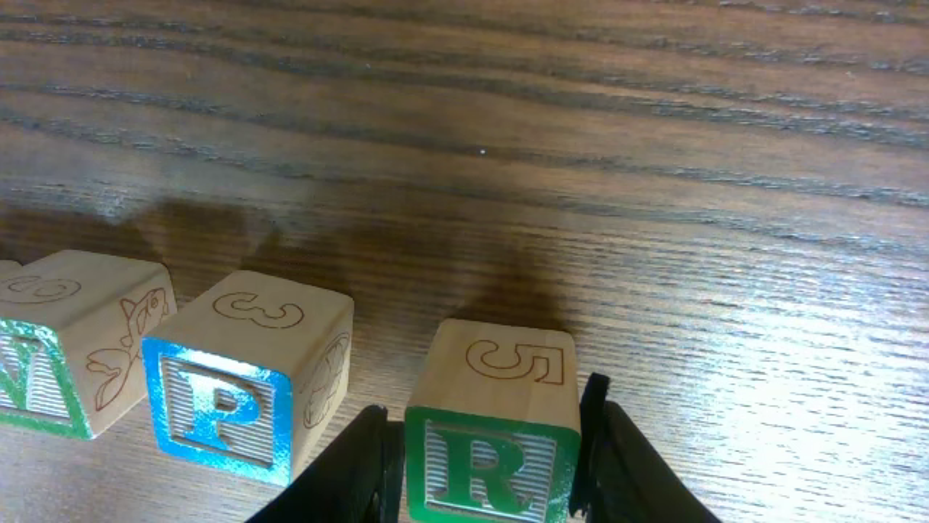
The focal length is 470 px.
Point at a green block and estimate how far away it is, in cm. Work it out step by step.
Position in the image: (491, 465)
Opposite edges: (407, 463), (574, 471)
Apparent size = sqrt((574 - 407)^2 + (471 - 463)^2) = 167 px
Real size ≈ 2.9 cm
Distance = focal length * real size / apparent size = 470 * 2.9 / 167 = 8.2 cm
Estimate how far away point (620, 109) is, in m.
0.09
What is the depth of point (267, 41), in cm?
9.1
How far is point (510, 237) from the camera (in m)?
0.10
